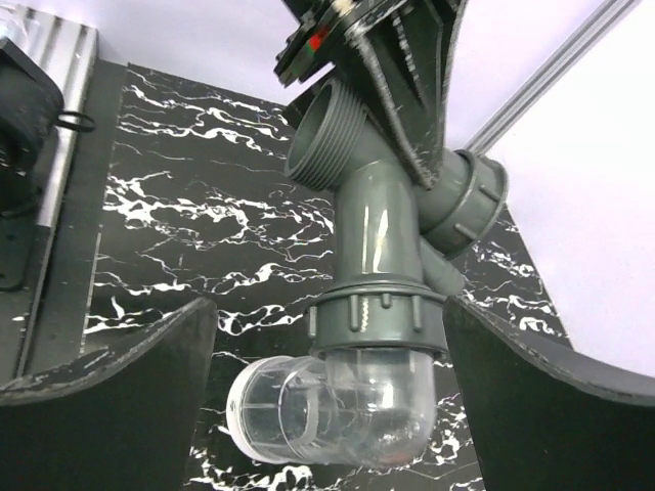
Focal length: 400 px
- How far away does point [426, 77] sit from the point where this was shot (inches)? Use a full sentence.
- Relative to the camera, point [426, 77] sits at a depth of 7.6 in.
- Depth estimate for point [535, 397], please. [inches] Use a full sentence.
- In this image, the depth of point [535, 397] is roughly 3.1 in.
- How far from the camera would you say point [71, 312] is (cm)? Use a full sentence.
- Seen from the camera, point [71, 312] lies at a depth of 36.5 cm.
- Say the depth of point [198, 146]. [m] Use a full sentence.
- The camera sees point [198, 146] at a depth of 0.529 m.
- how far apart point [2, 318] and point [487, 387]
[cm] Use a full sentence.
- The straight-line distance between point [2, 318] and point [487, 387] is 38.9 cm.
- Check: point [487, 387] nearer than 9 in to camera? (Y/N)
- Y
